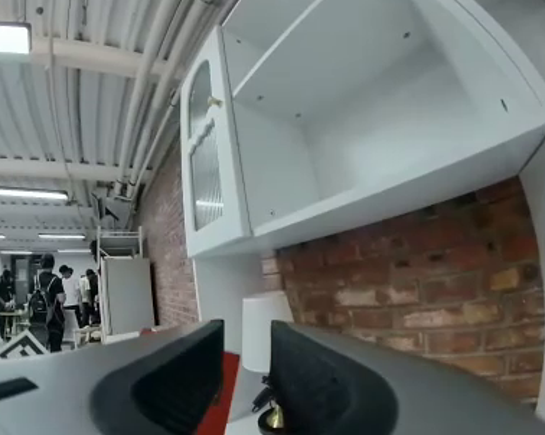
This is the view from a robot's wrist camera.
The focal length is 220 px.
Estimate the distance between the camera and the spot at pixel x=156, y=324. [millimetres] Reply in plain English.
That's 2330mm.

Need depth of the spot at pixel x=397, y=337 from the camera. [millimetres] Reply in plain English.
The spot at pixel x=397, y=337 sits about 458mm away.

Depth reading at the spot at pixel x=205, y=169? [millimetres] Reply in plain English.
It's about 529mm away.

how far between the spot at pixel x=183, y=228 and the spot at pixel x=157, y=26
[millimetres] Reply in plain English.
About 1377mm, straight-line.

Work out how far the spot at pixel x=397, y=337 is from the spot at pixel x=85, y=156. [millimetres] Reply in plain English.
About 3660mm.

